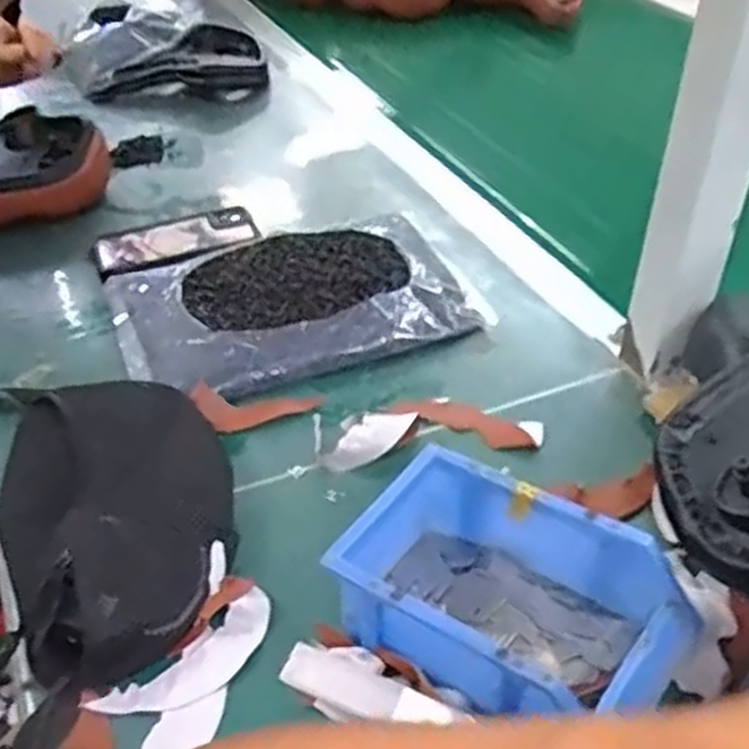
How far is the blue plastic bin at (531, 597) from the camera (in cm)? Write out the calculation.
Edges: (347, 529), (680, 667)
Physical span ≈ 20.3 cm
Span in the image = sqrt((680 - 347)^2 + (667 - 529)^2) = 360 px
Focal length ≈ 880 px
Depth = focal length * physical span / span in the image = 880 * 20.3 / 360 = 49.6 cm
